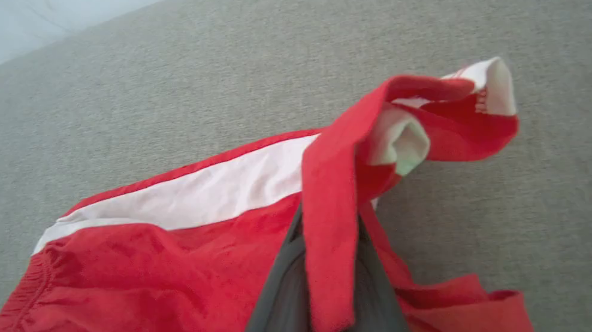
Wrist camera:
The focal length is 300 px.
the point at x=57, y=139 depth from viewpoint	29.6 centimetres
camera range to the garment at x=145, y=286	17.3 centimetres
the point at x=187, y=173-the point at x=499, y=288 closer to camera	the point at x=499, y=288
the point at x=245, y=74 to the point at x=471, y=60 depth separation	6.1 centimetres
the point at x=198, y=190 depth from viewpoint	19.6 centimetres
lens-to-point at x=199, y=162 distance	21.1 centimetres
